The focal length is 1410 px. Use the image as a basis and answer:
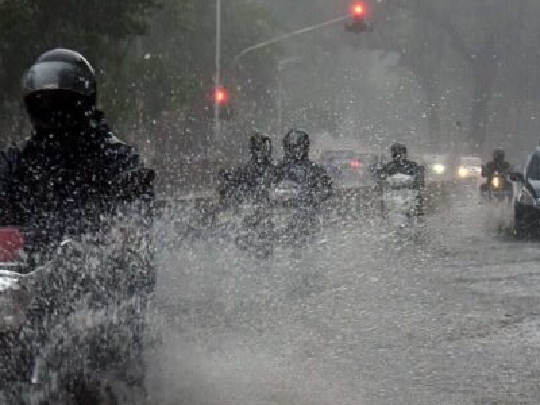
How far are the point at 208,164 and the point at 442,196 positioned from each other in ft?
24.0

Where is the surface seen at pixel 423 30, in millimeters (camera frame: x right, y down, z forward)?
(7887, -8863, 72859)

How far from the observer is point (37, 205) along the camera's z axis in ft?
17.4

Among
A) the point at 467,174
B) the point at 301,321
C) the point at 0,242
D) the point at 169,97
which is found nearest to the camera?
the point at 0,242

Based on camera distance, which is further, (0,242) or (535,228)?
(535,228)

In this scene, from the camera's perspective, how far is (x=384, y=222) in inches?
738

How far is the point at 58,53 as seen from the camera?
218 inches

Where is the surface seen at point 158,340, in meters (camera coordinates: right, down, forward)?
(-0.47, 0.58, 5.97)

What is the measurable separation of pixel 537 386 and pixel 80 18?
1962cm

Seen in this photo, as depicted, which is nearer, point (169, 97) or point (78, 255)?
point (78, 255)

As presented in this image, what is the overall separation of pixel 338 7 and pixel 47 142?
222 ft

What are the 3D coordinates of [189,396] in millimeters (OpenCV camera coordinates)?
(-377, 908, 6645)

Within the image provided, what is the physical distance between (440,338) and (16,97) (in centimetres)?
1848

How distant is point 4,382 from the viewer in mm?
4767

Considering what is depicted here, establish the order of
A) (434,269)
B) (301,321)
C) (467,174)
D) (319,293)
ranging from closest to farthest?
(301,321) < (319,293) < (434,269) < (467,174)

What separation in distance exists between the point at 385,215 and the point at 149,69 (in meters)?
24.7

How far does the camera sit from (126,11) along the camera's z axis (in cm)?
2663

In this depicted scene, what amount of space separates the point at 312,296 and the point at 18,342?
7443 mm

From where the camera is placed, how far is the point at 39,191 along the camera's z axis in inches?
210

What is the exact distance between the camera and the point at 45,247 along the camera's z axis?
5.03 m

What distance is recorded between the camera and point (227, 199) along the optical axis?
1318 cm

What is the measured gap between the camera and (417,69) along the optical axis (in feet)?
243

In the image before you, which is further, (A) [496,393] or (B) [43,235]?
(A) [496,393]
